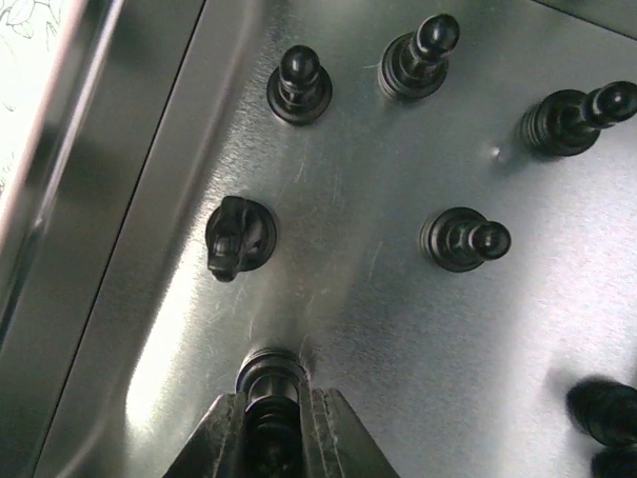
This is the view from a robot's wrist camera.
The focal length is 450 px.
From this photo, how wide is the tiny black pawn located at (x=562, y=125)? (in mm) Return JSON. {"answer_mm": 14}
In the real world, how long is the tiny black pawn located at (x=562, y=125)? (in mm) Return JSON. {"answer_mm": 24}
